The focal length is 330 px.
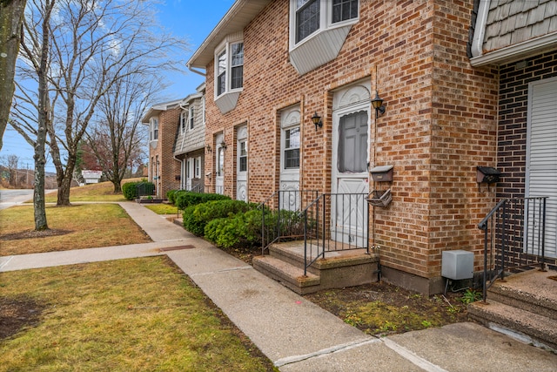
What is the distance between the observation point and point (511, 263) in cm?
420

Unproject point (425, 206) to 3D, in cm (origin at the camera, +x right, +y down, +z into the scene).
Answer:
(175, 25, 398)

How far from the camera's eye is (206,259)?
599cm

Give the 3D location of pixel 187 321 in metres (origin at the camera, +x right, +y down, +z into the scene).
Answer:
(-0.90, 1.34, 3.32)

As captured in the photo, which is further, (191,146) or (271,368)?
(191,146)

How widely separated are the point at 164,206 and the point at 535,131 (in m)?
15.3

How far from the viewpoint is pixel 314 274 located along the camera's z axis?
4.32 meters

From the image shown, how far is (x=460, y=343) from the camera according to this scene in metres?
2.85

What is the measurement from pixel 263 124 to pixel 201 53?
4855 mm

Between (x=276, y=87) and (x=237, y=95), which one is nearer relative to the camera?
(x=276, y=87)

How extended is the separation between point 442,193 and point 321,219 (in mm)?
2408

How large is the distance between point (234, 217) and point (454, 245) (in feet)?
12.6

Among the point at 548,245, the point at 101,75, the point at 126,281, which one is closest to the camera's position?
the point at 548,245

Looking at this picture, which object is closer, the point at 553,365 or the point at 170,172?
the point at 553,365

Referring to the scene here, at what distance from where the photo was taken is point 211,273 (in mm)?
5090

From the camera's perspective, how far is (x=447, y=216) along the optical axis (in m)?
4.07

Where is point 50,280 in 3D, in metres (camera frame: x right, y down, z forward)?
(-3.22, 1.34, 4.71)

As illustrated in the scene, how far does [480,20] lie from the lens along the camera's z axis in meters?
4.08

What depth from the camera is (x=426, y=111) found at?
3.97m

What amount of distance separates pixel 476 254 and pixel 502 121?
175 centimetres

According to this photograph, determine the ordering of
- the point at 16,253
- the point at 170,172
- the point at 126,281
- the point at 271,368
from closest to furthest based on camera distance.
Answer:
the point at 271,368
the point at 126,281
the point at 16,253
the point at 170,172

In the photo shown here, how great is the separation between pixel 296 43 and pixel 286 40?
0.62 m

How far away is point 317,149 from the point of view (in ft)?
20.0
